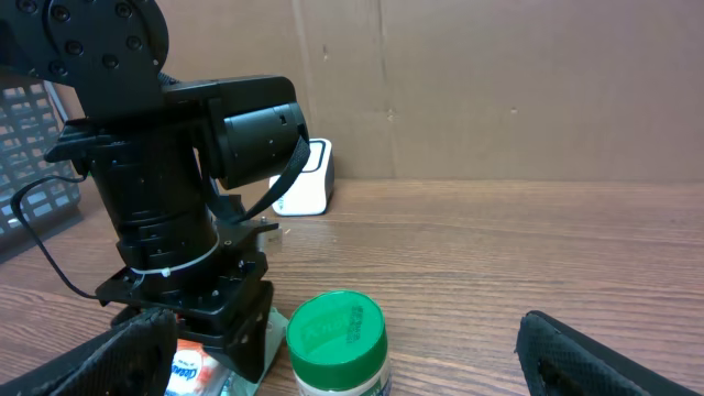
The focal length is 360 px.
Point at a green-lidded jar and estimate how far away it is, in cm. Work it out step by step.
Pixel: (336, 333)
Endpoints: (288, 343), (386, 343)
Apparent size = 386 - 288 = 98 px
Real size: about 6.2 cm
Distance = focal length * real size / apparent size = 360 * 6.2 / 98 = 22.8 cm
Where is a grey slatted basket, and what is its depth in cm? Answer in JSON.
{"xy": [28, 119], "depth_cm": 55.4}
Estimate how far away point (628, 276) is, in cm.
35.4
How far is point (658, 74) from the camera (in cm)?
46.2
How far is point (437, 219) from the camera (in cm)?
50.2
